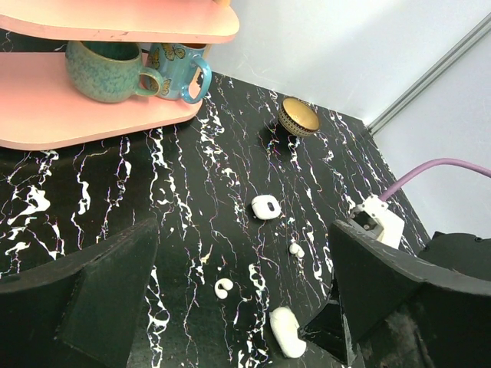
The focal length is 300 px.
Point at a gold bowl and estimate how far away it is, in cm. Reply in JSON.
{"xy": [297, 118], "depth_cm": 73.5}
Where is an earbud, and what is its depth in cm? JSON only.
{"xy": [224, 285], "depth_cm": 42.0}
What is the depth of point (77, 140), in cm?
42.4
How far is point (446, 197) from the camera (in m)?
0.828
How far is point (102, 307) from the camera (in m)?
0.092
